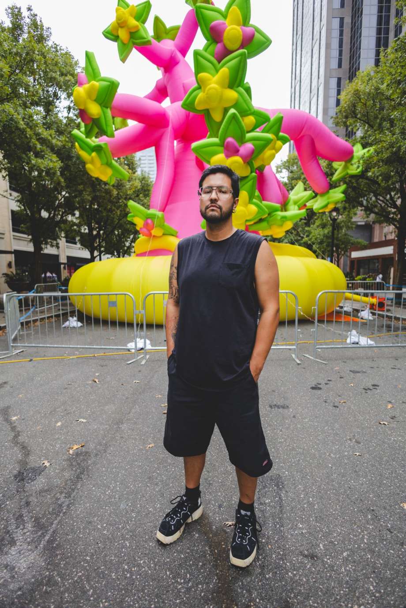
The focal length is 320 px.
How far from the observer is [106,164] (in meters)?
9.02

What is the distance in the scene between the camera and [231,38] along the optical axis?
7.24 metres

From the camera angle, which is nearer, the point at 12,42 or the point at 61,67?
the point at 12,42

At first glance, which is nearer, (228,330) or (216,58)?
(228,330)

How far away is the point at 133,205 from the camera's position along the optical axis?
31.2 ft

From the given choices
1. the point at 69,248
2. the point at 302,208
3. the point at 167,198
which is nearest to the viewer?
the point at 167,198

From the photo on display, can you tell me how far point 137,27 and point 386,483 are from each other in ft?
36.8

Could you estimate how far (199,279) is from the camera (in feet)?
6.27

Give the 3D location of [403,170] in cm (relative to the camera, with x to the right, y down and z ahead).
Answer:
(835, -557, 1351)

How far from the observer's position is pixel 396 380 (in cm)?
527

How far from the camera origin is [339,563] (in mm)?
1946

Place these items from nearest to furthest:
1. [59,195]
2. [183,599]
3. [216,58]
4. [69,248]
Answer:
[183,599] → [216,58] → [59,195] → [69,248]

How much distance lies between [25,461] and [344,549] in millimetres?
2727

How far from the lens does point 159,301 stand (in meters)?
8.82

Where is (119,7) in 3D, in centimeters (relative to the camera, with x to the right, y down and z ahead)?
(-220, -783, 853)

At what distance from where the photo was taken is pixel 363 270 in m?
39.8

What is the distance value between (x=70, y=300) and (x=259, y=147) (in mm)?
11417

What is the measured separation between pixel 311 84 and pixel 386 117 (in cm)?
6063

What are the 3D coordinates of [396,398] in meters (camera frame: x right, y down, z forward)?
(2.72, 1.33, 4.54)

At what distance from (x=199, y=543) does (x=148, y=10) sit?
11.8 m

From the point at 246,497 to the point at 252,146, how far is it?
7447 mm

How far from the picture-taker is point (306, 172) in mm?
11727

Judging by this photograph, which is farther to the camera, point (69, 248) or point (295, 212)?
point (69, 248)
